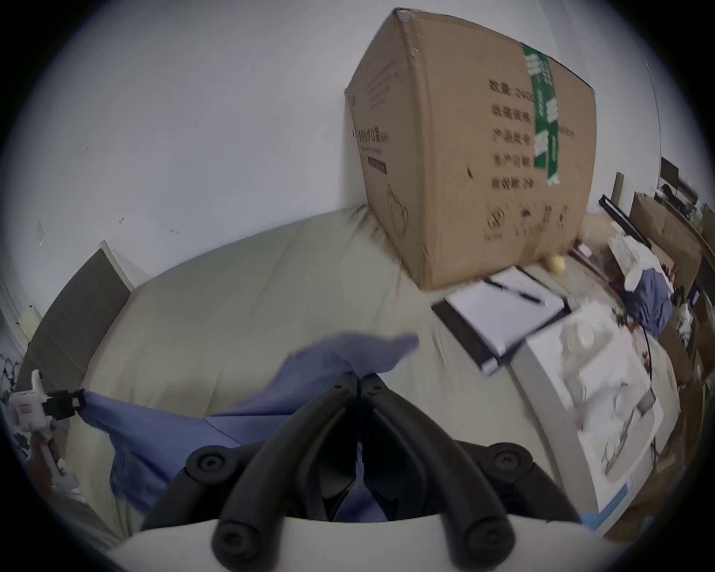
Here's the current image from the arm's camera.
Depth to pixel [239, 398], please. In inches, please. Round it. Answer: 11 inches.
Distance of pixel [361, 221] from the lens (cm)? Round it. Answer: 72 centimetres.
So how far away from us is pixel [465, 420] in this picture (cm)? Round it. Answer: 21 centimetres.
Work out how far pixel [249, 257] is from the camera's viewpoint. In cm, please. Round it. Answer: 67 centimetres.
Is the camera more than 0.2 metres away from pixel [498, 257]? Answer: Yes.
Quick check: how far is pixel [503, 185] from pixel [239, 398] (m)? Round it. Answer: 0.57 metres.
